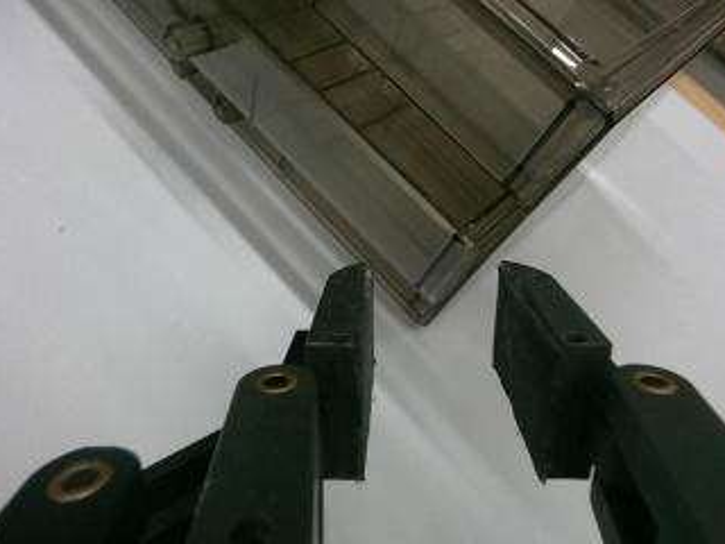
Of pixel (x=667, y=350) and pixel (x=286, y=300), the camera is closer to pixel (x=286, y=300).
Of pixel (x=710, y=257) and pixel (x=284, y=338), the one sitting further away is pixel (x=710, y=257).
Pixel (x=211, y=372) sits 15.2 centimetres from the camera.
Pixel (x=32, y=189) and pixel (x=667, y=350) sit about 24.6 centimetres from each other.
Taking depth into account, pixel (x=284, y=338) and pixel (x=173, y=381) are 3.5 centimetres apart.
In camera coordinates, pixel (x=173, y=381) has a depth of 14.8 centimetres.
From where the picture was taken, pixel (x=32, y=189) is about 16.7 centimetres away.
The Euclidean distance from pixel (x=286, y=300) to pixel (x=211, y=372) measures 3.4 centimetres.
